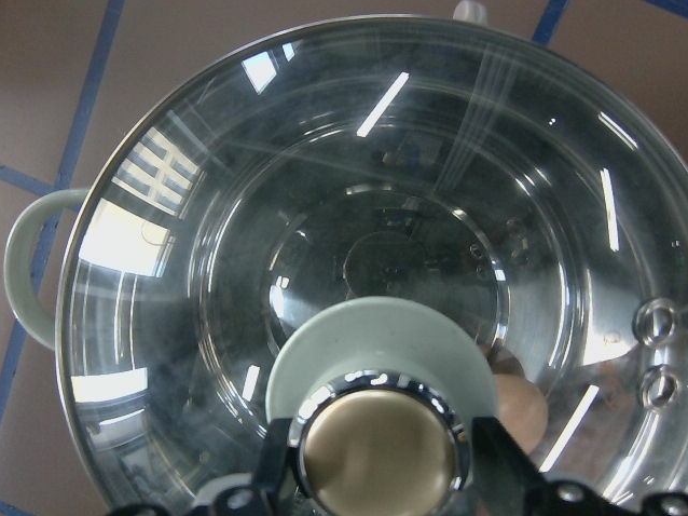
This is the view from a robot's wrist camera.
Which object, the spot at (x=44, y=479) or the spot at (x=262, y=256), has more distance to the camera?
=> spot at (x=44, y=479)
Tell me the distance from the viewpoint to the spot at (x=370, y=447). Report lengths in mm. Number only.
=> 122
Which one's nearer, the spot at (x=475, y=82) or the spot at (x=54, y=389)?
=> spot at (x=475, y=82)
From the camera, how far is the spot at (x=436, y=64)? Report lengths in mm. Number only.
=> 178
